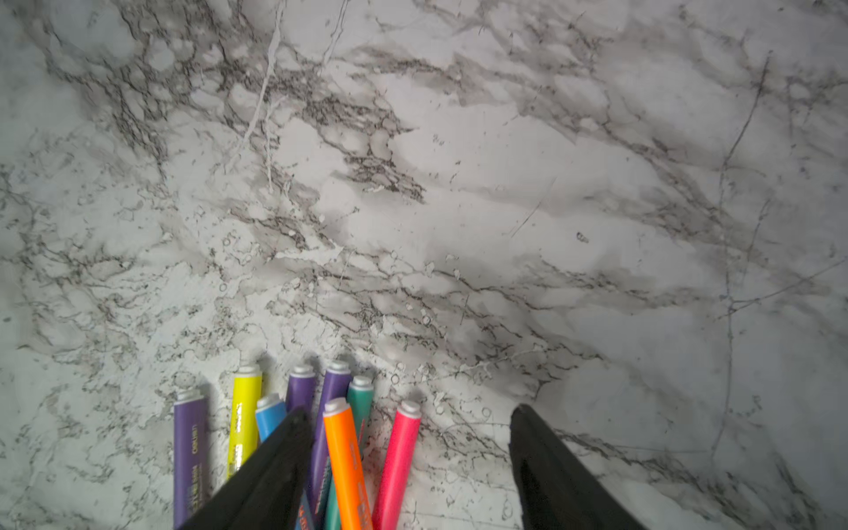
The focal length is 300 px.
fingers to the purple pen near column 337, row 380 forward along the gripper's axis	2.7 inches.
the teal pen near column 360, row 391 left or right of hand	Left.
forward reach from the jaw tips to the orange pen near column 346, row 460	1.4 inches.
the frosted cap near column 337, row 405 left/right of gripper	Left.
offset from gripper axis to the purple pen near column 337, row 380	1.9 inches left, then 2.2 inches down.
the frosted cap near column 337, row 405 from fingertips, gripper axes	1.7 inches left, then 2.2 inches down, then 2.0 inches forward.
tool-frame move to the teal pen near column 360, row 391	1.3 inches left, then 2.3 inches down, then 2.5 inches forward.
